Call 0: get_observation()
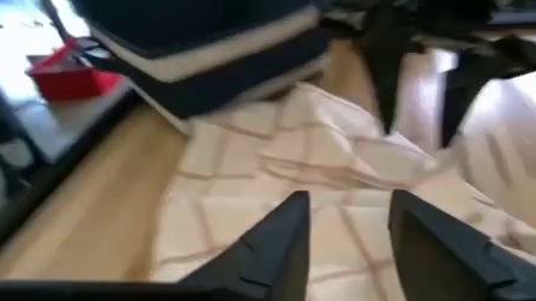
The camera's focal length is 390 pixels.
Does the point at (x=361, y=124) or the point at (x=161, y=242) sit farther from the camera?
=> The point at (x=361, y=124)
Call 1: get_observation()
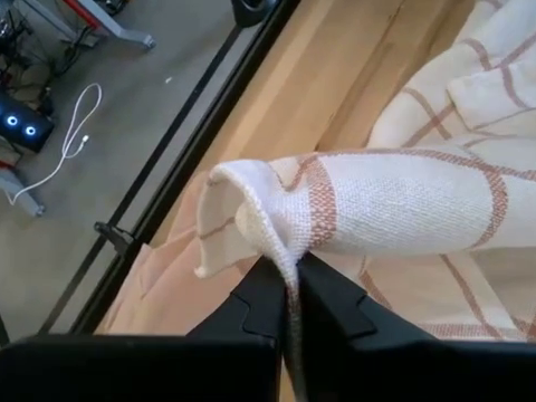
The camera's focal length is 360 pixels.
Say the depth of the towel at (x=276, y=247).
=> 9.3cm
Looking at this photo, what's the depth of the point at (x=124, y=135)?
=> 206.2cm
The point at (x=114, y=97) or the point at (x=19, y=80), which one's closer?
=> The point at (x=114, y=97)
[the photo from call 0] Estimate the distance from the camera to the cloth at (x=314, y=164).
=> 41.5cm
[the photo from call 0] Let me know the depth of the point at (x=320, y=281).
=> 30.0cm
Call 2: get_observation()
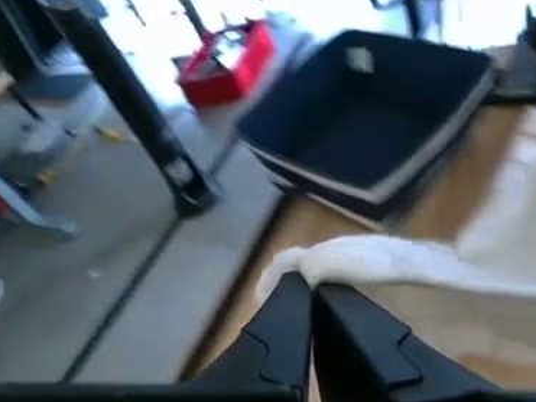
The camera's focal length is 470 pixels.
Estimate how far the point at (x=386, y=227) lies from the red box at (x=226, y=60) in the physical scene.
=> 259.6cm
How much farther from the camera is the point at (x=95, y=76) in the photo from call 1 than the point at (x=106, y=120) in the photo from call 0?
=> 200.7cm
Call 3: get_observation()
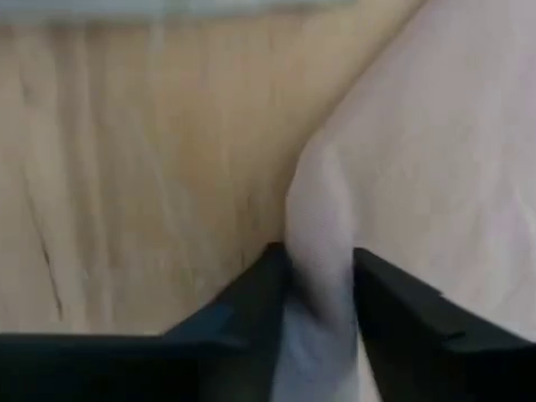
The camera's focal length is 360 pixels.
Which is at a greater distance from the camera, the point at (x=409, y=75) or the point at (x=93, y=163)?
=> The point at (x=409, y=75)
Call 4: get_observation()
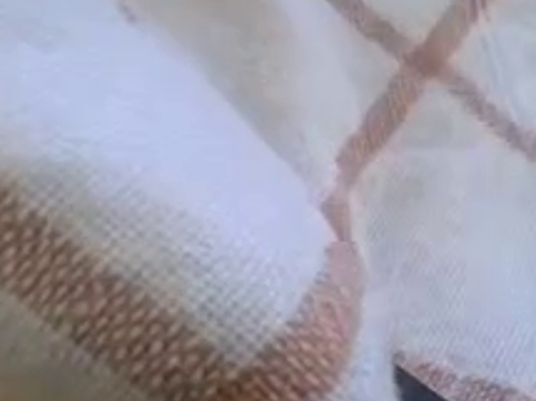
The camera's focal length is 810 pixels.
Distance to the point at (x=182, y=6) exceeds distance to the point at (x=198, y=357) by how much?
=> 7.2cm
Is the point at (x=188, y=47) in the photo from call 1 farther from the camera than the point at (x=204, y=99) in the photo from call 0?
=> Yep
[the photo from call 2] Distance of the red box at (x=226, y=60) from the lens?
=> 303.7cm
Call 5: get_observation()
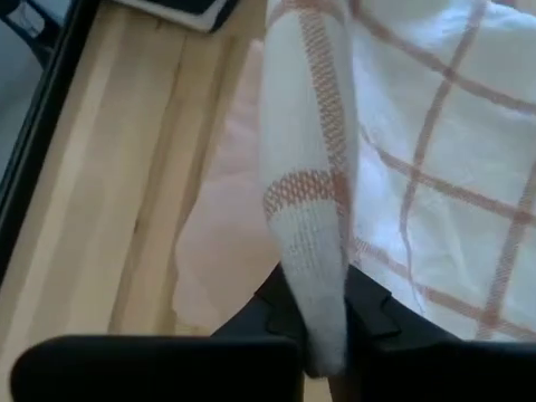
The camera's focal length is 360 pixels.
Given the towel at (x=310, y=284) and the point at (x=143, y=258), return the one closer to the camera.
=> The towel at (x=310, y=284)
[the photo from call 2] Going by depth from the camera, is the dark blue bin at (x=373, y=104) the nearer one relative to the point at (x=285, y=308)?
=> Nope
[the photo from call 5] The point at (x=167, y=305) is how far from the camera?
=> 29.9cm
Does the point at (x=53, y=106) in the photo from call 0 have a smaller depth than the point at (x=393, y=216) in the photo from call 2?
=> Nope
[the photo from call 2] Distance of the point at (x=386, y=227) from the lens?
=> 65.8cm
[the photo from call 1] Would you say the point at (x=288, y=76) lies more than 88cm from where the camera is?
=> Nope
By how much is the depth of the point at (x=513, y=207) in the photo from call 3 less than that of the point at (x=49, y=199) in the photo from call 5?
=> 24.4cm
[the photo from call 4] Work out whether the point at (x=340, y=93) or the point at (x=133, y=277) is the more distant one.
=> The point at (x=340, y=93)
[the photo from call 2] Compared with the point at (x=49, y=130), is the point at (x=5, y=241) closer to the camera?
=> Yep
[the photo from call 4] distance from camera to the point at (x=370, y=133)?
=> 16.1cm
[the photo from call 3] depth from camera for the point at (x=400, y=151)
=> 11.1cm
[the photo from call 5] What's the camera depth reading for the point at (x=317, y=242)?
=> 7.1cm
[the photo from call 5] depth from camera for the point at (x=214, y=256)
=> 29.3cm
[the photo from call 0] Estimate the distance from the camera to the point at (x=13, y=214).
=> 42.4cm
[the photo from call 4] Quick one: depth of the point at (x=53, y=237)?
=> 9.0cm
